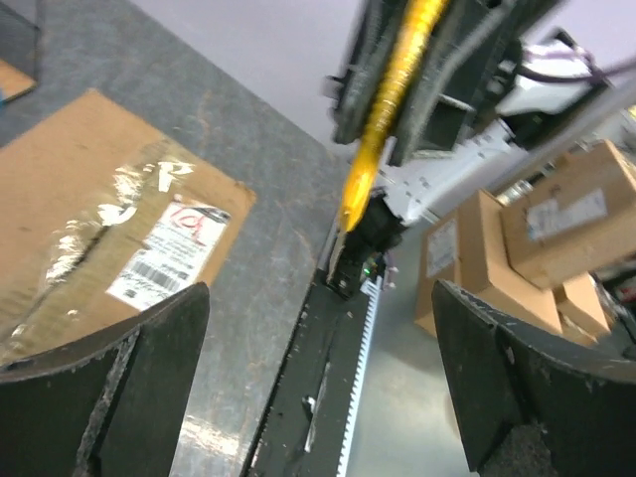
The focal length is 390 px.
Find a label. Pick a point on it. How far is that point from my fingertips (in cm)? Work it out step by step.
Where the fingertips would meet: pixel (319, 289), depth: about 14.9 cm
Label: pixel (182, 240), depth: about 33.8 cm
Forward = object depth - fingertip depth = 33.8 - 14.9 = 18.9 cm
Right of the fingertips: about -12.1 cm
Down from the fingertips: about -1.8 cm
Distance = sqrt(forward^2 + right^2 + down^2) = sqrt(18.9^2 + (-12.1)^2 + (-1.8)^2) = 22.5 cm
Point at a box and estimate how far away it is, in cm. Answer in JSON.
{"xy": [572, 226], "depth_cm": 63.3}
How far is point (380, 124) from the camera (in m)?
0.130
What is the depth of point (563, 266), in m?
0.667
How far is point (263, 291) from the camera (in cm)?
58.6
